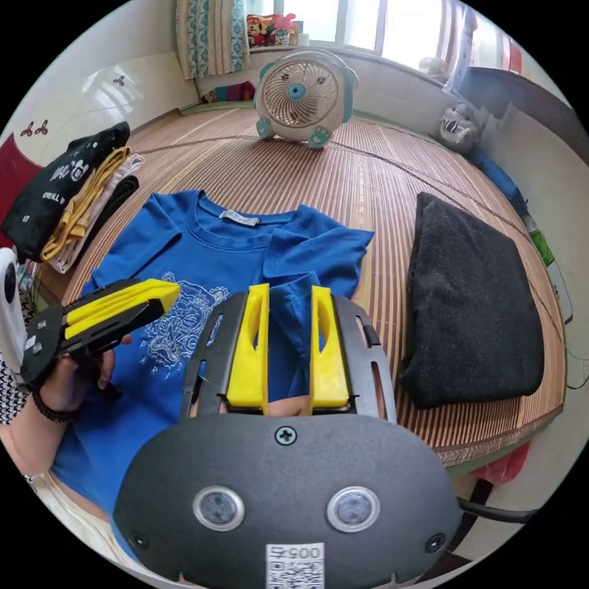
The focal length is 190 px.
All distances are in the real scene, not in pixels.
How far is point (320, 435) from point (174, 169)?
2.001 ft

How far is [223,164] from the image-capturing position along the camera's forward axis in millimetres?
385

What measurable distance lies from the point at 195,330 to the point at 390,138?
100.4 cm

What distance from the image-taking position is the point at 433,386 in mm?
143

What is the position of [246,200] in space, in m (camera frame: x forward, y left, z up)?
(0.318, 0.090, 0.176)

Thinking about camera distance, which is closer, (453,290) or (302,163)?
(453,290)

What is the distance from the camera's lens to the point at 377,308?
0.746 ft

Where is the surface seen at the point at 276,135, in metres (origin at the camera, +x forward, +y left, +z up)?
(0.491, 0.060, 0.524)

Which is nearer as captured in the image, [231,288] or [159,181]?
[231,288]

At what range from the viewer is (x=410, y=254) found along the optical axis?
271 mm

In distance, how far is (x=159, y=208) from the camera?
0.938 feet

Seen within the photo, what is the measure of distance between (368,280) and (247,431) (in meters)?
0.24

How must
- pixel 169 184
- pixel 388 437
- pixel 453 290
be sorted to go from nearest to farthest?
pixel 388 437, pixel 453 290, pixel 169 184

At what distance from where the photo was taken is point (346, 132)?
1.856 ft

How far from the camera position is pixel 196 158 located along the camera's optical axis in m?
0.41

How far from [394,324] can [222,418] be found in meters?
0.23

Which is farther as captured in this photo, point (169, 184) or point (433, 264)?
point (169, 184)

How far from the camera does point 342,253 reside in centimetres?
24.5

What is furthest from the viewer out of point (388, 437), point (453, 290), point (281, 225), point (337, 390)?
point (281, 225)

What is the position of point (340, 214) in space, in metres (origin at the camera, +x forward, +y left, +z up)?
(0.306, -0.081, 0.141)

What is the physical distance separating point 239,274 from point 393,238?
0.25m

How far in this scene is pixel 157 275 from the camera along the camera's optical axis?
0.793ft

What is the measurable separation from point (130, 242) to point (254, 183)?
270mm
